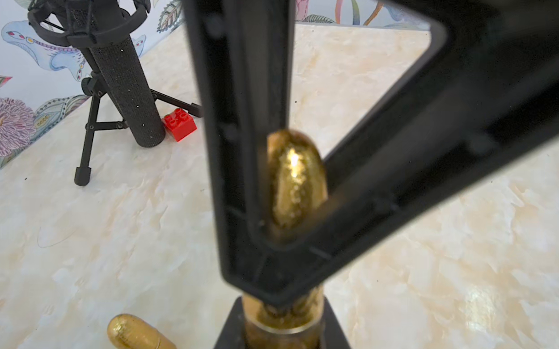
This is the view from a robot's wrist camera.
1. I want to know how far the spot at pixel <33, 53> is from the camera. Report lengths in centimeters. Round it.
45 centimeters
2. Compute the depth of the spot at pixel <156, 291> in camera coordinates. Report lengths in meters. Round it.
0.28 meters
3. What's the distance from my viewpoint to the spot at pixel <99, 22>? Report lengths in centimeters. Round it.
25 centimeters
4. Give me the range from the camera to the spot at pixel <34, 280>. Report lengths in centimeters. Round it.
31 centimeters
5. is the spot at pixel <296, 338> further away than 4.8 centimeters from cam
Yes
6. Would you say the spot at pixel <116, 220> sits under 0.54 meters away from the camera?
Yes
